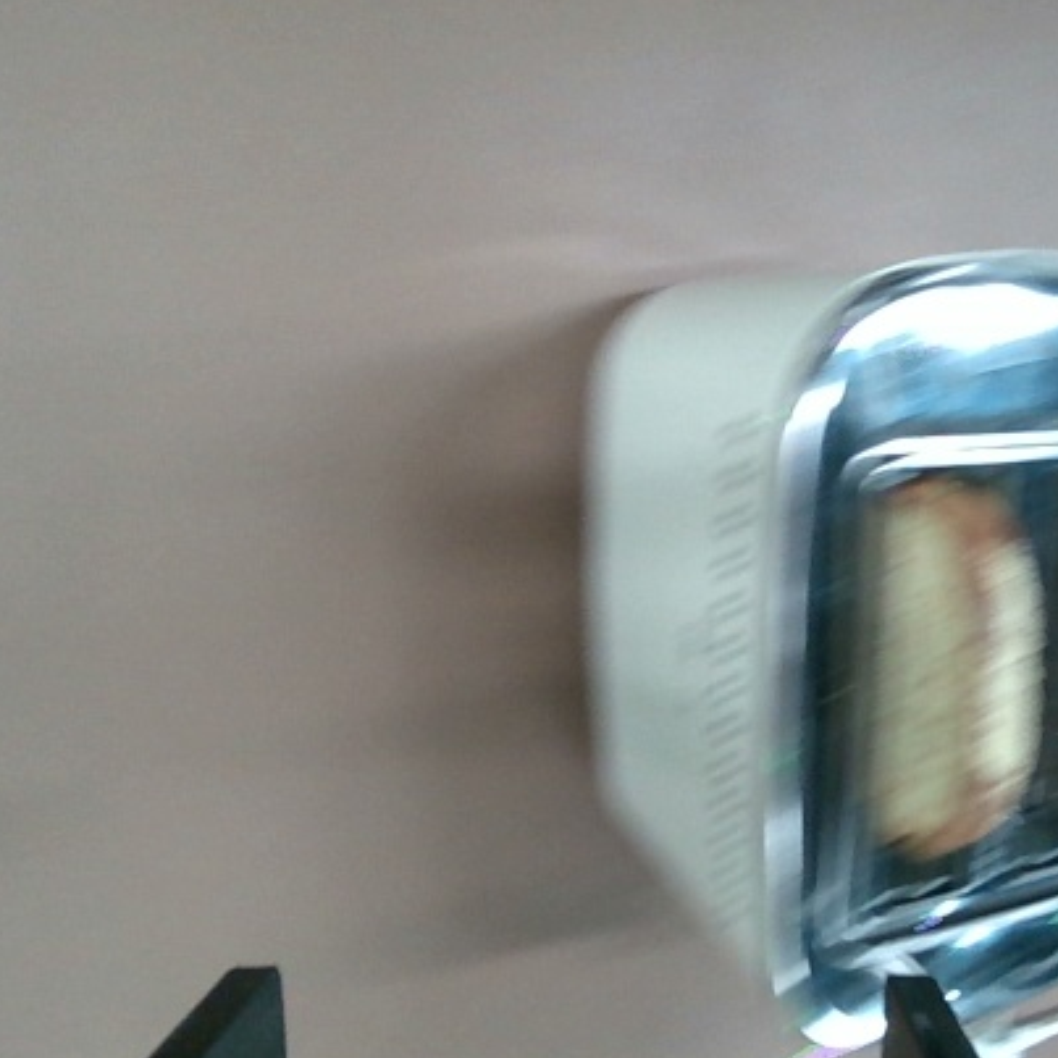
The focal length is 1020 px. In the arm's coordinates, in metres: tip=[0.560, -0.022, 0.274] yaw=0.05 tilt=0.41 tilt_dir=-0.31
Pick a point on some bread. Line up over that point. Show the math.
Bread: at (954, 686)
Where the gripper would land: (371, 616)
Offset right in the image ≈ 0.147 m
Offset up in the image ≈ 0.005 m (measured parallel to the ground, though from here the point appears below the landing spot)
Image right, in the arm's axes = (cos(yaw), sin(yaw)) = (cos(0.05), sin(0.05)) = (0.999, 0.050)
Image up, in the arm's axes = (-sin(yaw), cos(yaw)) = (-0.050, 0.999)
Move = offset right · image right + offset up · image up = 0.147 · (0.999, 0.050) + 0.005 · (-0.050, 0.999) = (0.147, 0.012) m
Target = tip + move = (0.560, -0.022) + (0.147, 0.012) = (0.707, -0.010) m
Distance to move = √(0.147² + 0.012²) = 0.147 m
Lined up before the move (within 0.02 m)? 0.147 ≥ 0.02, so no
